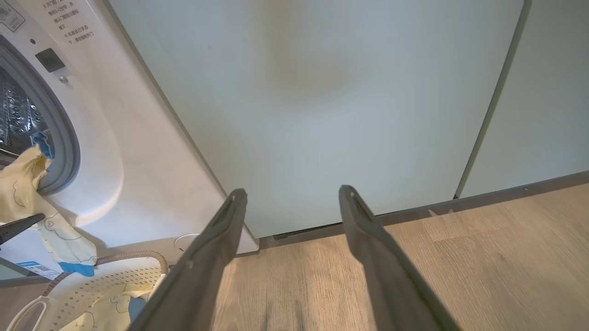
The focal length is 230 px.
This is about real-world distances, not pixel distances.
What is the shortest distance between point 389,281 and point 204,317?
5.6 centimetres

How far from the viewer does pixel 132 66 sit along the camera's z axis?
9.25 inches

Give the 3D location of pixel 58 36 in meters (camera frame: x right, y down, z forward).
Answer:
(-0.236, -0.131, 0.206)

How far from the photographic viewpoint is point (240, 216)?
94 millimetres

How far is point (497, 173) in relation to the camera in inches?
15.67

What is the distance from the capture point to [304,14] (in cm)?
21.7

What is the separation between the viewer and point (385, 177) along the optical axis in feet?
1.26

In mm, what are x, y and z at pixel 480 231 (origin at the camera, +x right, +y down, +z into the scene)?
(406, 141, 473)

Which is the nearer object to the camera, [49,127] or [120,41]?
[120,41]

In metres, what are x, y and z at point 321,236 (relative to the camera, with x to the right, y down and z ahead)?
(0.068, 0.170, 0.546)

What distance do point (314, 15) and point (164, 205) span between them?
0.37 m

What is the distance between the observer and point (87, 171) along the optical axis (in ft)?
1.14

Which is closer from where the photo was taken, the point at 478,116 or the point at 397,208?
the point at 478,116

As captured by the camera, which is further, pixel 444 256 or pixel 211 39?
pixel 444 256

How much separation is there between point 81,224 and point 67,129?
210mm

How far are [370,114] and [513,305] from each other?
42.3 centimetres

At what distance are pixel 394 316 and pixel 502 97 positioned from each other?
374 millimetres

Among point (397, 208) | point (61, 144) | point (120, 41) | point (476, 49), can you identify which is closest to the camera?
point (120, 41)

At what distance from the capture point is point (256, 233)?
0.47 metres

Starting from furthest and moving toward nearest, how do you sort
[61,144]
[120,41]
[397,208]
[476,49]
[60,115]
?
[397,208]
[61,144]
[60,115]
[476,49]
[120,41]

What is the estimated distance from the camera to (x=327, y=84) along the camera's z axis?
26.6cm

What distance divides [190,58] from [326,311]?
1.553 ft

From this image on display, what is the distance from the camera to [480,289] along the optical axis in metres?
0.40
